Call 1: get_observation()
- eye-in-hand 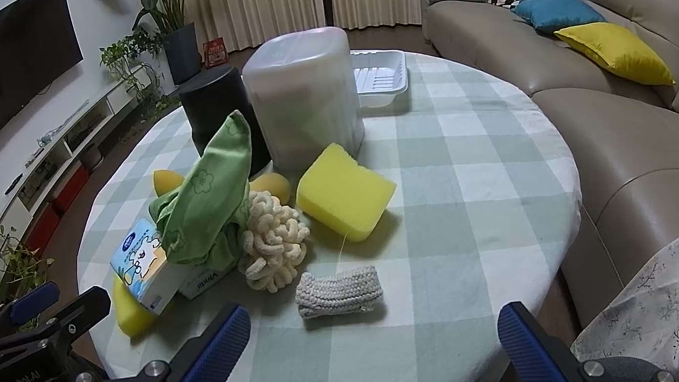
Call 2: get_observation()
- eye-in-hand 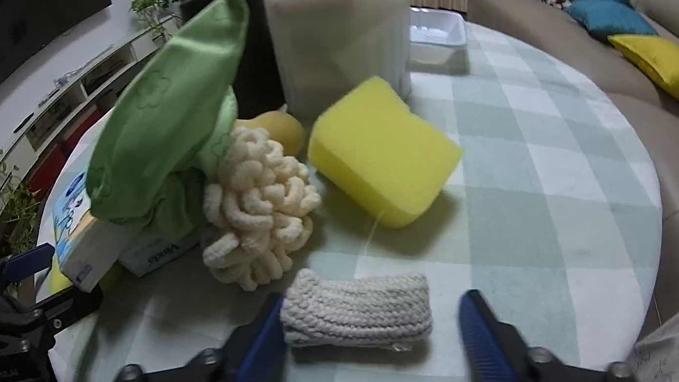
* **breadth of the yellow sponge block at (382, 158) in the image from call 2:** 65 millimeters.
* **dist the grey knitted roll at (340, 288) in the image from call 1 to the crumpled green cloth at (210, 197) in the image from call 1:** 95 millimeters.
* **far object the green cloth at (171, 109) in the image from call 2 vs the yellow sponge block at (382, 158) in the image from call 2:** The yellow sponge block.
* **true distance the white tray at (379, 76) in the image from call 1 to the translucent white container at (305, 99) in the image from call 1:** 261 millimeters.
